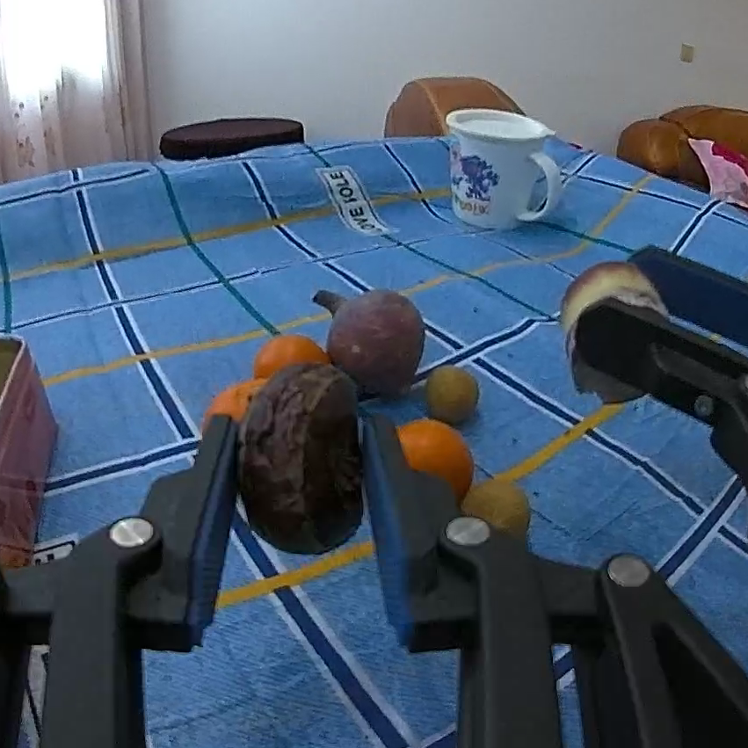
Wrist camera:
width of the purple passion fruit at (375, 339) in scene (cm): 4.6
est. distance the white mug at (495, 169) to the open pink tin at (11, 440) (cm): 42.3
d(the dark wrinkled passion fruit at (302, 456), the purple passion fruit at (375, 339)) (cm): 14.1
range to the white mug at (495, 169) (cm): 44.5
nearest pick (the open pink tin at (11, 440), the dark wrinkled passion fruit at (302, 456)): dark wrinkled passion fruit
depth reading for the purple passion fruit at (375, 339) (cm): 23.7
